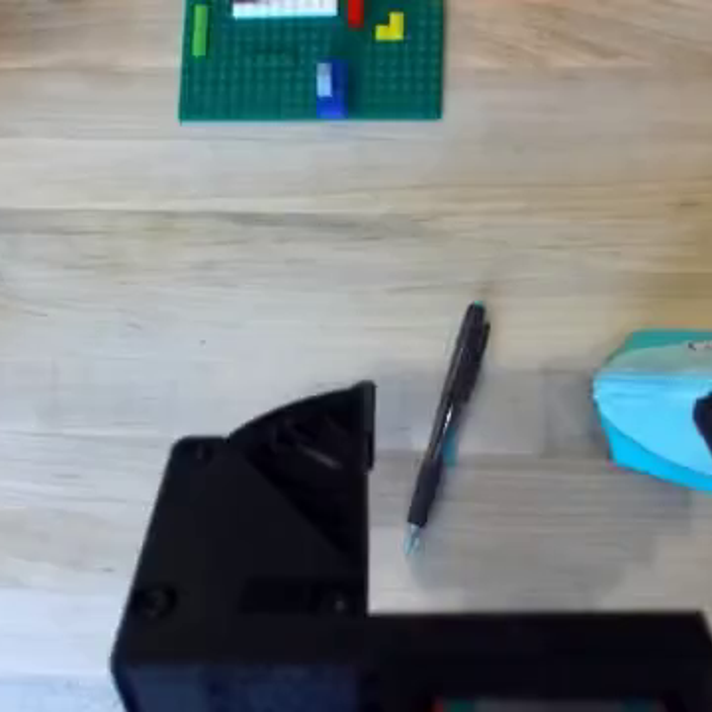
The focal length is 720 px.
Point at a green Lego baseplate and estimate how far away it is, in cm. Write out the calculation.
Location: (311, 58)
Opposite edges: (180, 61), (444, 61)
Apparent span = 444 - 180 = 264 px
Real span ≈ 16.2 cm
Depth = focal length * real span / apparent span = 720 * 16.2 / 264 = 44.2 cm
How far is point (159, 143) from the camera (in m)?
0.444
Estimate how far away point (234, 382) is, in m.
0.419
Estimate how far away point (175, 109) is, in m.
0.447
